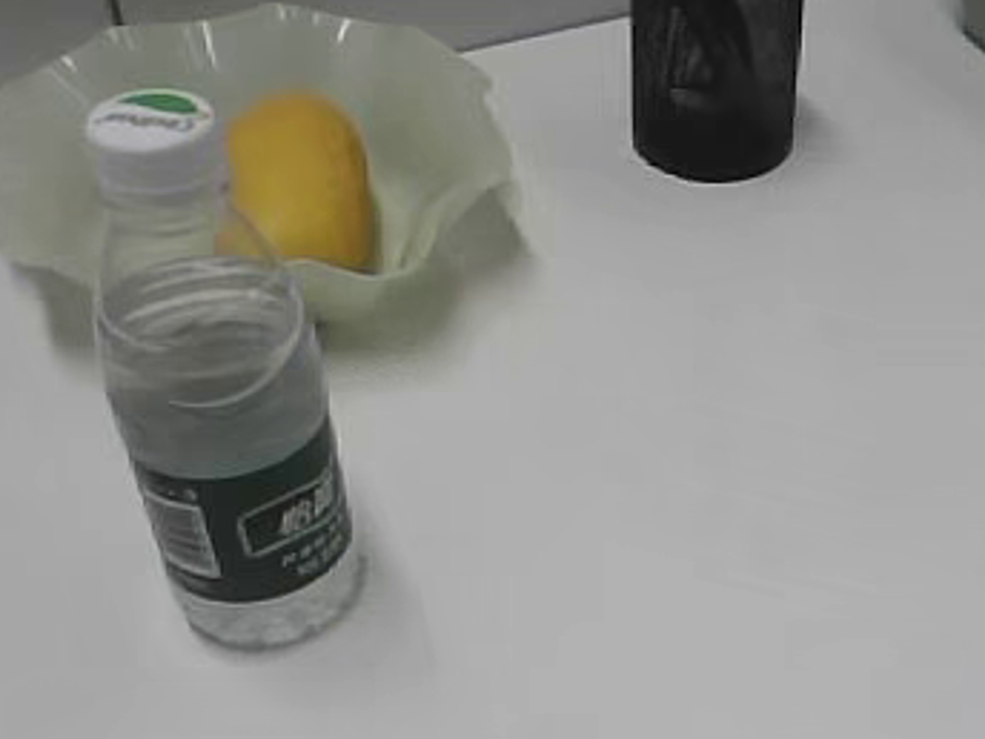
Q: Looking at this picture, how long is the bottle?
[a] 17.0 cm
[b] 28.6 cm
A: a
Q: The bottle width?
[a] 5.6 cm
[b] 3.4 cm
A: a
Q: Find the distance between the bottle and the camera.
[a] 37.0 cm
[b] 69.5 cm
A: a
